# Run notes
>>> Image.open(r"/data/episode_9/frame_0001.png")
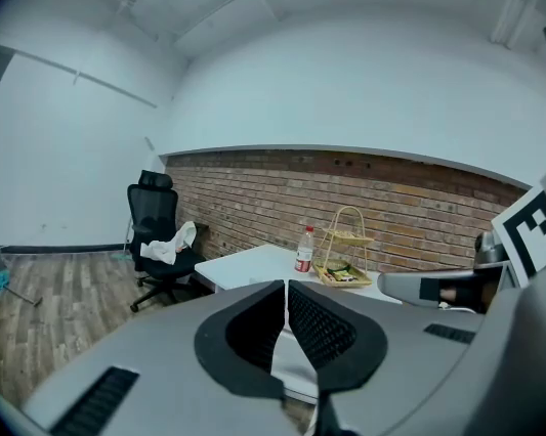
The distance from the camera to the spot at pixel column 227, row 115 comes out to 3.8 feet.
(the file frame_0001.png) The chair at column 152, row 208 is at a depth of 4.1 feet.
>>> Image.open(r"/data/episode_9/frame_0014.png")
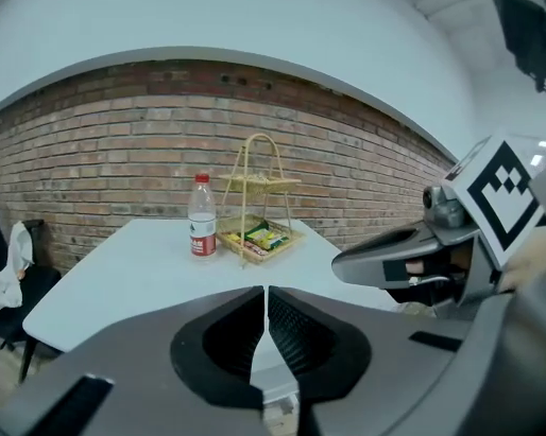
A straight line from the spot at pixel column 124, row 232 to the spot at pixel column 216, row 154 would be 1.6 feet long.
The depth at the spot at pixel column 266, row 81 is 1.8 feet.
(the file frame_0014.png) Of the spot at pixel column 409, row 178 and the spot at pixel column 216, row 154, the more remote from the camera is the spot at pixel column 409, row 178.
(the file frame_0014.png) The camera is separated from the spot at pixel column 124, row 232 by 1.5 feet.
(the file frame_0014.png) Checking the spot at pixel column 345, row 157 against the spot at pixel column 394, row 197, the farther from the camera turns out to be the spot at pixel column 394, row 197.
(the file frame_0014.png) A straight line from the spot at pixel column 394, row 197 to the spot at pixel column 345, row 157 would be 1.9 feet long.
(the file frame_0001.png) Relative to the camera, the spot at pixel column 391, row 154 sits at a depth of 2.1 feet.
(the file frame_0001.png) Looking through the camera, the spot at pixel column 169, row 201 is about 4.5 feet away.
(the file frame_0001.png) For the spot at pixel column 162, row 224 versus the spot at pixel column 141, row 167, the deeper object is the spot at pixel column 141, row 167.
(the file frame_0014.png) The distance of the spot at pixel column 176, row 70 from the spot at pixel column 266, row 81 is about 1.3 feet.
